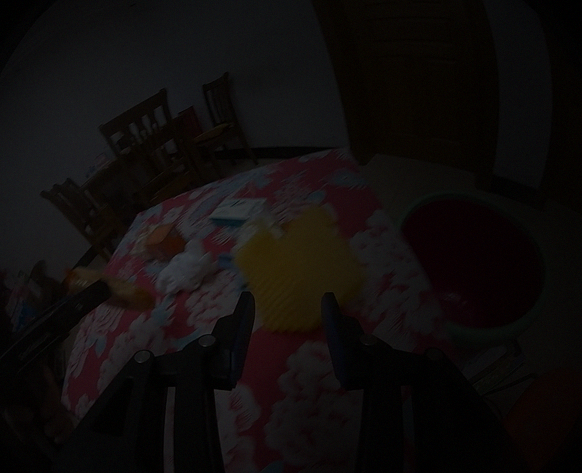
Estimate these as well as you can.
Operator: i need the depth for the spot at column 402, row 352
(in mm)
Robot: 72 millimeters.
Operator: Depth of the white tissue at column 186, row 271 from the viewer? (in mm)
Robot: 247 millimeters.
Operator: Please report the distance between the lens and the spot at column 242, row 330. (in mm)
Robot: 90 millimeters.
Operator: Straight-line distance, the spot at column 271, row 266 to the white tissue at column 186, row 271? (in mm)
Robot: 118 millimeters.
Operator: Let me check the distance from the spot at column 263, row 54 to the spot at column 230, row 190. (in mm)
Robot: 1454 millimeters.
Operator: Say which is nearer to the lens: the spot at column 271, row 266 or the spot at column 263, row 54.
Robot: The spot at column 271, row 266.
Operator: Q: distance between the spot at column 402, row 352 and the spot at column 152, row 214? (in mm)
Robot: 600 millimeters.
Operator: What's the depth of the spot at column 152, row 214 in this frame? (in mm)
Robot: 503 millimeters.
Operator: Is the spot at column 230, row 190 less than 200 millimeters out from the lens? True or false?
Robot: False.
